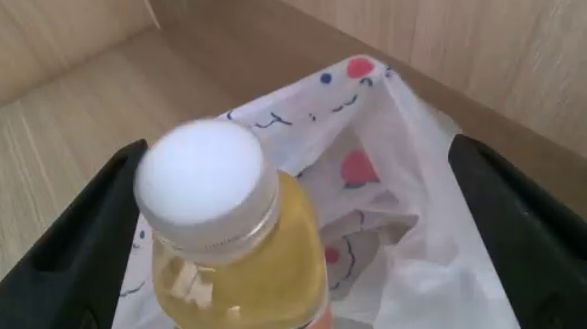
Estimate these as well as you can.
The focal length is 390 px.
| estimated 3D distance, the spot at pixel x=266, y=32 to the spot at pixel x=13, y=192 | 11.7 inches |
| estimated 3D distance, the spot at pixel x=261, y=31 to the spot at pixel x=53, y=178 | 10.4 inches |
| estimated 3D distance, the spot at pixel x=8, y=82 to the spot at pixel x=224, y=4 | 10.9 inches |
